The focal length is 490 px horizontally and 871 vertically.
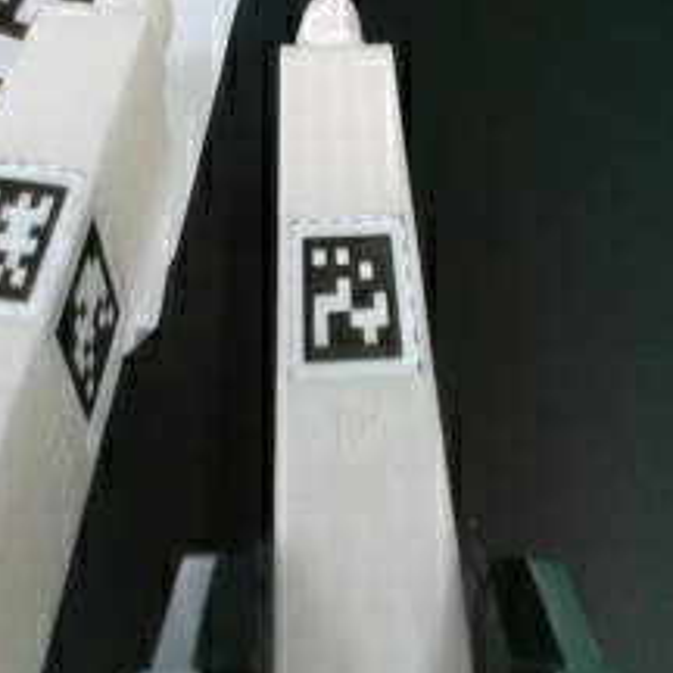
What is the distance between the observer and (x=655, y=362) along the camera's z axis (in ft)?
0.445

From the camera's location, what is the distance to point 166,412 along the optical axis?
0.125 metres

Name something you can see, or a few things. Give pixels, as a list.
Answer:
- white desk leg (369, 366)

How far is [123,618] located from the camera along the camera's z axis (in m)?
0.106

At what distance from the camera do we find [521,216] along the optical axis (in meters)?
0.156

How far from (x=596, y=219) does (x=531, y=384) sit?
4.9cm

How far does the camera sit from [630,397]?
131 mm

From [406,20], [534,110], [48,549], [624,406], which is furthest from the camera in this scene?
[406,20]

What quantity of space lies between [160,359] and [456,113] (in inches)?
4.35

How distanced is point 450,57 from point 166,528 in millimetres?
140

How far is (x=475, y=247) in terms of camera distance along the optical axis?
15.0 centimetres

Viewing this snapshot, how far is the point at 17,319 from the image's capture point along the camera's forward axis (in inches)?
3.80

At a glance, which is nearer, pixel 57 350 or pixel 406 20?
pixel 57 350

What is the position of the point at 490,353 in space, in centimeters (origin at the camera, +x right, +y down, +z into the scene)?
(4.2, 0.3, 13.5)

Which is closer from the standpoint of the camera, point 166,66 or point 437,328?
point 437,328

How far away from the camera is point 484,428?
0.126 m

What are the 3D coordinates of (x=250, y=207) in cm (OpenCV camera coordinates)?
(-2.7, -2.3, 15.4)

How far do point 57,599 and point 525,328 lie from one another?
0.122m
